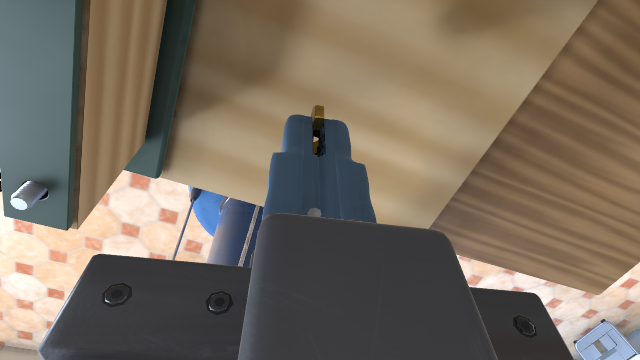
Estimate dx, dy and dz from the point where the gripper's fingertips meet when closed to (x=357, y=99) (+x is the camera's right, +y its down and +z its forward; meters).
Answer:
(0.029, -0.040, 0.091)

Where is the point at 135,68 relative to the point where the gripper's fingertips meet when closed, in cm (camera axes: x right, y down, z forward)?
(-9.1, -4.1, 2.6)

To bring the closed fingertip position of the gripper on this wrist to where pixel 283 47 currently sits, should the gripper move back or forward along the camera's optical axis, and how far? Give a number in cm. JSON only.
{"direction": "forward", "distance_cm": 7.0}

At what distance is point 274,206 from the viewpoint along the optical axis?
10.2 cm

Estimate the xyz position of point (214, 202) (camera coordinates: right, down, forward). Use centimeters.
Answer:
(-30.4, 6.5, 104.3)

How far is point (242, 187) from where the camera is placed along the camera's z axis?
285 mm

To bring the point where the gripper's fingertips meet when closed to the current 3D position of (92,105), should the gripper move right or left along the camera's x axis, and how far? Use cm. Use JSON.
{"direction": "left", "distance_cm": 8.9}

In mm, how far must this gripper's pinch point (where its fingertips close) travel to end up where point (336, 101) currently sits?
100

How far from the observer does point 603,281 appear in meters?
0.398

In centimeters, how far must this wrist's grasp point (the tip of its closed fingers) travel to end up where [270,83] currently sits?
10.0

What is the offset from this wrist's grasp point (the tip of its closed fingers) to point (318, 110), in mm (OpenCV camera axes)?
(3, -13, -13)

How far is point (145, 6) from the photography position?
17.1cm

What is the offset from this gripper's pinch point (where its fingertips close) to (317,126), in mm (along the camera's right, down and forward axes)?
(2, -6, -12)

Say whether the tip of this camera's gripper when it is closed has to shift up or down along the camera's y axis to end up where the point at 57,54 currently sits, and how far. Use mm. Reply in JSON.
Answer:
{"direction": "up", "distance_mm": 28}

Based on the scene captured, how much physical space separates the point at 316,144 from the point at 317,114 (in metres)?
0.027

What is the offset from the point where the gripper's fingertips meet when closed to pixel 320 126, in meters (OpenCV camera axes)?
(0.003, -0.006, -0.012)

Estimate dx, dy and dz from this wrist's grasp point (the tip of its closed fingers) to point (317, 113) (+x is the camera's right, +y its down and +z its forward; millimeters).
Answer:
(2, -11, -14)

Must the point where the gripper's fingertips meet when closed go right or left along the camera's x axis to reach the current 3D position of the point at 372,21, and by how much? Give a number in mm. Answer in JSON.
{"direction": "right", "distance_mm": 35}
